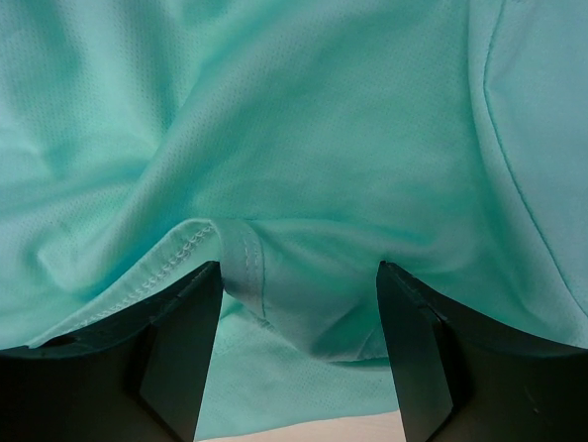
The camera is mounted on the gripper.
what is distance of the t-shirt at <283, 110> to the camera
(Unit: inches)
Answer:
about 5.5 in
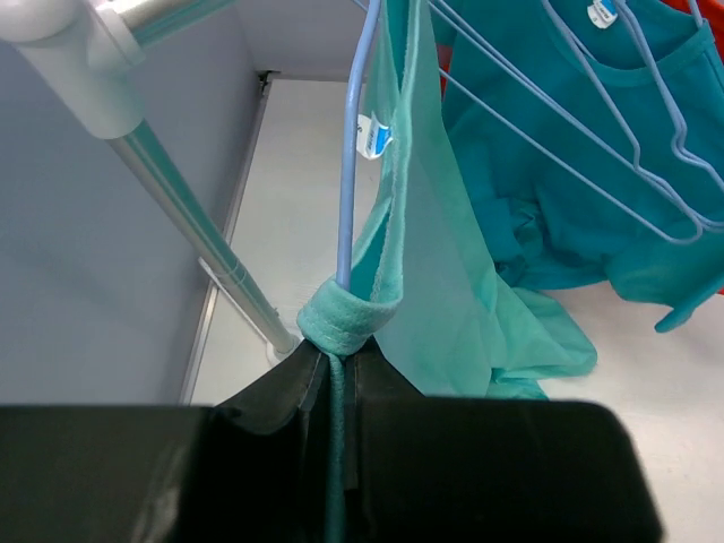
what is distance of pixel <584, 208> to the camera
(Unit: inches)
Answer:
about 20.0 in
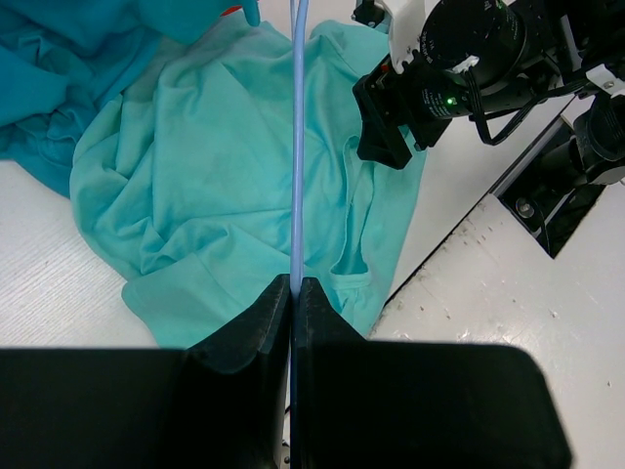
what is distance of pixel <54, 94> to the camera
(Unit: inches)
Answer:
about 13.9 in
